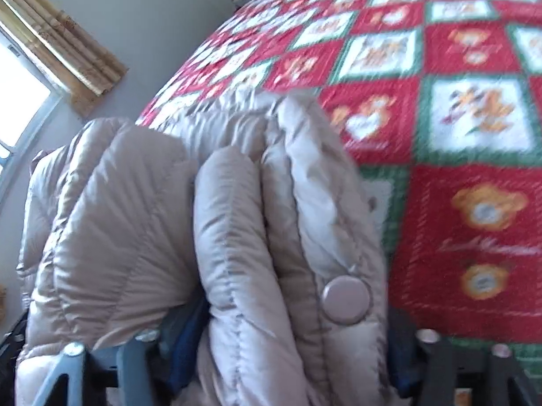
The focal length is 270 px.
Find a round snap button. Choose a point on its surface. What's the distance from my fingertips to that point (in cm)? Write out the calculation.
Where the fingertips would meet: at (291, 292), depth ≈ 12.9 cm
Round snap button: at (346, 295), depth ≈ 7.8 cm
Ahead = object depth - fingertip depth = 7.8 - 12.9 = -5.1 cm
Right of the fingertips ≈ 1.6 cm
Down from the fingertips ≈ -1.3 cm
Straight-line distance = √(ahead² + right² + down²) = √((-5.1)² + 1.6² + (-1.3)²) = 5.5 cm
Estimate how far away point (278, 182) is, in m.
0.104
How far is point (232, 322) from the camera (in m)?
0.078
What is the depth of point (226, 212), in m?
0.094
